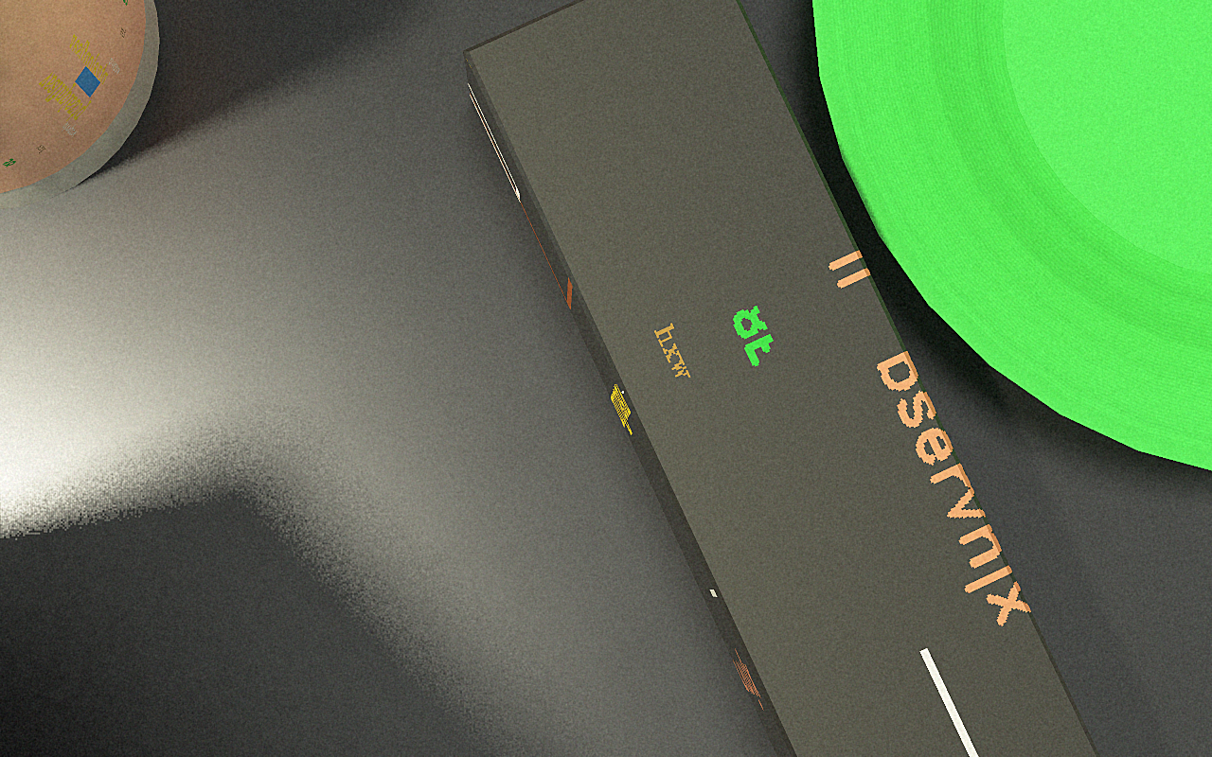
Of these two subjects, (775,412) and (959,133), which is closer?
(775,412)

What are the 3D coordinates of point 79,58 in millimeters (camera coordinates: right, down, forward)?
(-85, -51, 368)

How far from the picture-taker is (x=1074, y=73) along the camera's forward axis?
1.382 ft

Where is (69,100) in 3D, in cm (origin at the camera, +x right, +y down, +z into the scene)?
(-8.8, -4.6, 37.7)

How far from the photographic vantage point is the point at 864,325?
1.254 ft

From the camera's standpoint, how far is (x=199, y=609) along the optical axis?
1.353 feet

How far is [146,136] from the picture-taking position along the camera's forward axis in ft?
1.378

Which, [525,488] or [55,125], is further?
[525,488]

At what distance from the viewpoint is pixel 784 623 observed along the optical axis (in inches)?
14.85

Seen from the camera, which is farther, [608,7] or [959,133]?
[959,133]

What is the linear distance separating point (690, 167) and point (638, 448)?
0.173 ft

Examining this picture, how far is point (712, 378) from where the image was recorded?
38.1 cm

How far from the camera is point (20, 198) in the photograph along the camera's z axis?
0.412m

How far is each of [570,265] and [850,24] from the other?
70 mm

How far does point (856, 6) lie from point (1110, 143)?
5.5cm

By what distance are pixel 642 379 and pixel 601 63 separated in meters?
0.054

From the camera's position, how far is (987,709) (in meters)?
0.377

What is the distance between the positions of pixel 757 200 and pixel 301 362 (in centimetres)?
9.1

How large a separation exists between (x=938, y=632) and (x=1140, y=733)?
0.196 feet

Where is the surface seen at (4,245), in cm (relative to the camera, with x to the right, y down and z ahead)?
(-11.0, -2.4, 41.8)

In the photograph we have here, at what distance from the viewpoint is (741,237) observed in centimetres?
38.3
